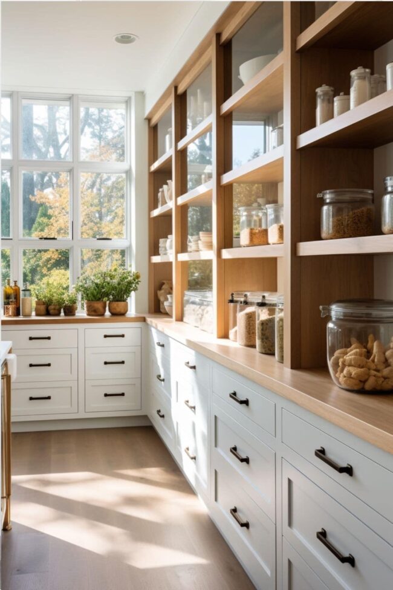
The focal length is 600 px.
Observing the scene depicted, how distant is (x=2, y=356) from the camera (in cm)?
208

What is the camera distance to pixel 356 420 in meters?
1.45

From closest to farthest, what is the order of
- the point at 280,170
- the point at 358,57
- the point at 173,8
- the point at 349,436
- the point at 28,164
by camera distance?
the point at 349,436, the point at 358,57, the point at 280,170, the point at 173,8, the point at 28,164

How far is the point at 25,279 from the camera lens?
5188mm

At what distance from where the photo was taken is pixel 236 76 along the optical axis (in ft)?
10.4

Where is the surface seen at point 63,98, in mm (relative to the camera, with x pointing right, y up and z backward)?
(-1176, 1730, -5281)

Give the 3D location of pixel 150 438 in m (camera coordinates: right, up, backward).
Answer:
(-0.34, -1.06, -4.43)

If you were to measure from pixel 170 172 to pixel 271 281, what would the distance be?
2178 mm

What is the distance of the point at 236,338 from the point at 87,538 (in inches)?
47.2

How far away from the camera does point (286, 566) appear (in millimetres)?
1905

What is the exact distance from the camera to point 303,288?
2.29m

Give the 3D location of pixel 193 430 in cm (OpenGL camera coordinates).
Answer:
(-2, -72, -320)

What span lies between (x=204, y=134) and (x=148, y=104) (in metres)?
1.54

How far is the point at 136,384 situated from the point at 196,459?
174 cm

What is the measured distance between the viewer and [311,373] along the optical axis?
7.13 feet

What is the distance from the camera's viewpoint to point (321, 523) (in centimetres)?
165

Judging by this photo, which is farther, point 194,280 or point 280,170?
point 194,280

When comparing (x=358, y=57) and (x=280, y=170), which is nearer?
(x=358, y=57)

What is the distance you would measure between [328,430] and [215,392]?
1148 millimetres

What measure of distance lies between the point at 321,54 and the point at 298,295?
0.92m

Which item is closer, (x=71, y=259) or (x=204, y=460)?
(x=204, y=460)

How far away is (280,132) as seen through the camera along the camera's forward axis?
98.7 inches

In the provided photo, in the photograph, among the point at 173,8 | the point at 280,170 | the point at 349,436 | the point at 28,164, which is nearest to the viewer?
the point at 349,436
